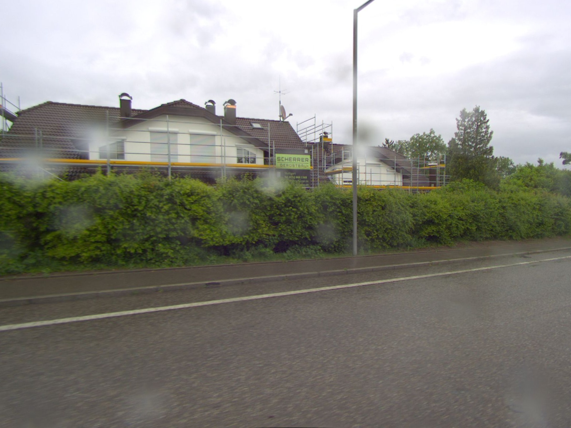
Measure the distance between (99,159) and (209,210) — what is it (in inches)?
418

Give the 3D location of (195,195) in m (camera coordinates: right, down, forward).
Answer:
(-2.48, -0.50, 9.76)

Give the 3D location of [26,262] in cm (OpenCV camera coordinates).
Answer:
(-555, 101, 769)

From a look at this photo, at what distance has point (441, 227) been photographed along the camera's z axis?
51.1 ft

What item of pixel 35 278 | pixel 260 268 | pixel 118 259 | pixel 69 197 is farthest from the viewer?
pixel 260 268

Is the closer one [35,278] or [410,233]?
[35,278]

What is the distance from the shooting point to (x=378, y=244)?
13.6m

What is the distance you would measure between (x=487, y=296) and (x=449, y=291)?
72 cm

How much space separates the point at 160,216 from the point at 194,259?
1.40 metres

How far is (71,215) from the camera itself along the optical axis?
811 centimetres

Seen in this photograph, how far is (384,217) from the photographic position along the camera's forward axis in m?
13.6

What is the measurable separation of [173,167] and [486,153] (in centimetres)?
1818

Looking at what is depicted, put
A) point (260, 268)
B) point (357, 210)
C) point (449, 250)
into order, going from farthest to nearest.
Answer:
point (449, 250) → point (357, 210) → point (260, 268)

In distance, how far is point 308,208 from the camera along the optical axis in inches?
458

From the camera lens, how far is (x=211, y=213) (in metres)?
10.1

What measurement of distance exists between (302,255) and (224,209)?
9.26 ft

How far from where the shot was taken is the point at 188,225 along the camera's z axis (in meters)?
9.72

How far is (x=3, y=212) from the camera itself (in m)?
7.53

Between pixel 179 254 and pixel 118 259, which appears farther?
pixel 179 254

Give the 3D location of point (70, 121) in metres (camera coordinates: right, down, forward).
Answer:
(-12.30, -5.10, 20.52)

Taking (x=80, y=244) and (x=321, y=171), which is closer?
(x=80, y=244)

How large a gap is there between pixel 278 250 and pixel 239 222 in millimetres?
2117

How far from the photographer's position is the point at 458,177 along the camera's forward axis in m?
20.8
